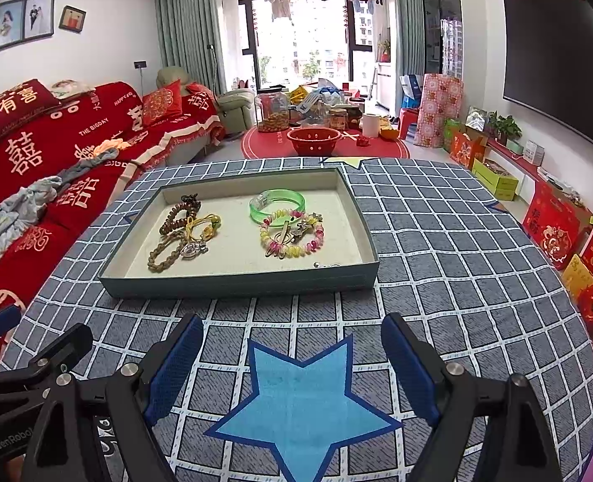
Question: Distance of the spot at pixel (364, 265) from the lens in centimeters? No need to be exact.
Answer: ~22 cm

Question: How far does the camera sit from the spot at pixel (313, 279) in centimeters? No need to be exact.
Answer: ~22 cm

Question: what depth is the spot at pixel (111, 198) at
Answer in centimeters. No need to be exact.
Answer: ~89 cm

Question: Which is the more distant of the spot at pixel (465, 326) and the silver heart pendant at (192, 250)?
Answer: the silver heart pendant at (192, 250)

Question: Which has more distance from the camera: the shallow grey-green tray at (239, 285) or the blue star at (301, 414)?
Answer: the shallow grey-green tray

Question: Report the depth value at the spot at pixel (259, 163). Answer in centimeters. No need to be exact.
Answer: ~50 cm

